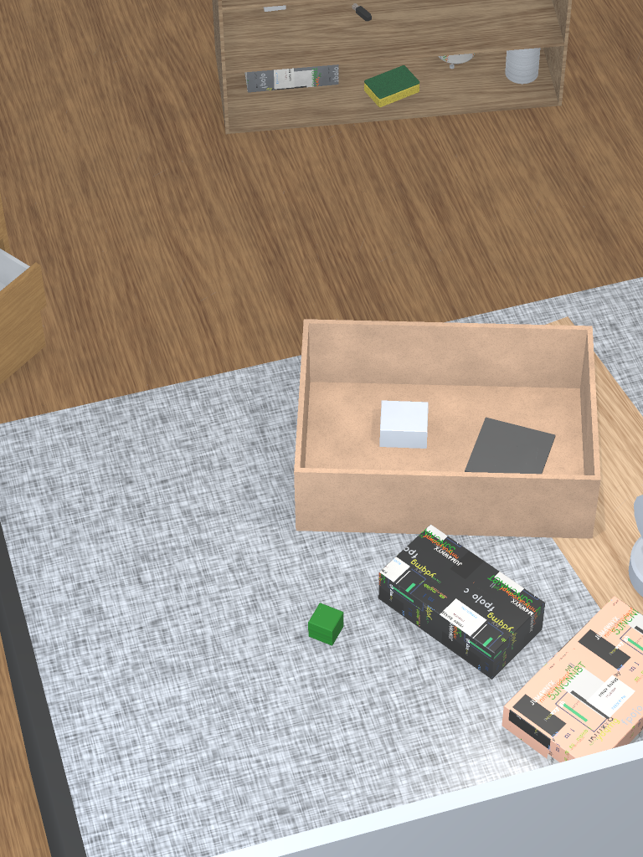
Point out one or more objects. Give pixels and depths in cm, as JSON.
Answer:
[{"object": "box", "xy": [461, 601], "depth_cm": 263.8}, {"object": "tile", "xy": [509, 449], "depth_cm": 285.8}]

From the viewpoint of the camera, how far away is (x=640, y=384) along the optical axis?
2939 millimetres

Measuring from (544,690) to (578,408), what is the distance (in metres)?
0.484

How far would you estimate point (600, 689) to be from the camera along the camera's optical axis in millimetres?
2568

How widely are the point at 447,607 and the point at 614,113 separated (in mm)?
2197

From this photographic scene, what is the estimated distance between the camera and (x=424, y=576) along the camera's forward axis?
2.662 metres

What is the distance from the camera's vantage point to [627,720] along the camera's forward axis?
100.01 inches

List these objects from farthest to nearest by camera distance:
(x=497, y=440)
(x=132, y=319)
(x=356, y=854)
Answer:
(x=132, y=319)
(x=497, y=440)
(x=356, y=854)

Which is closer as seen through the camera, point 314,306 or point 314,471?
point 314,471

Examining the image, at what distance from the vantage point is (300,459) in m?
2.704

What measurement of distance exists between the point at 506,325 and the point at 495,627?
44.3cm

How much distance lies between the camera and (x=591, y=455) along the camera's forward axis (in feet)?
8.968

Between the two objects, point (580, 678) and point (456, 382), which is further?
point (456, 382)

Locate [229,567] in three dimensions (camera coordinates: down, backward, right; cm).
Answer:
(17.6, -274.7, -11.6)

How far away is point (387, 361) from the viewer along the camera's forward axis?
9.528 ft

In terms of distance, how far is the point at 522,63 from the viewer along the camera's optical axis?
15.080 feet

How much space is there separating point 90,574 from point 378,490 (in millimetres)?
381

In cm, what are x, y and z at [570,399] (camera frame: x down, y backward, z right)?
(-3.9, -291.8, 33.6)
